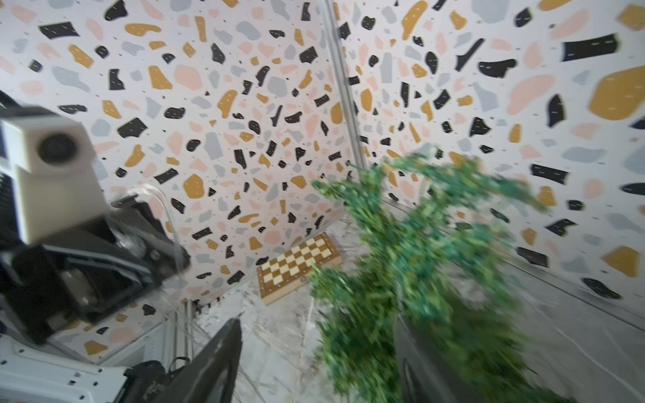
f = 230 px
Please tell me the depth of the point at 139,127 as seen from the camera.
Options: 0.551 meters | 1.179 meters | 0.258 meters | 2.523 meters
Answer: 0.551 meters
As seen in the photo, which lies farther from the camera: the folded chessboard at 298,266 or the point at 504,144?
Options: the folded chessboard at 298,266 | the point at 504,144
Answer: the folded chessboard at 298,266
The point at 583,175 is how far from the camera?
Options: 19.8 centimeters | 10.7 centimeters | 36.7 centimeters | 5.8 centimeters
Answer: 36.7 centimeters
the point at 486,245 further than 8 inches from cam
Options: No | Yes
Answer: No
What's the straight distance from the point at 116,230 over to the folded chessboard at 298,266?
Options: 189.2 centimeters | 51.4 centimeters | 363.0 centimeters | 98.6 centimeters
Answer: 51.4 centimeters
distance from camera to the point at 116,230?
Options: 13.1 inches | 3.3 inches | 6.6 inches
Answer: 6.6 inches
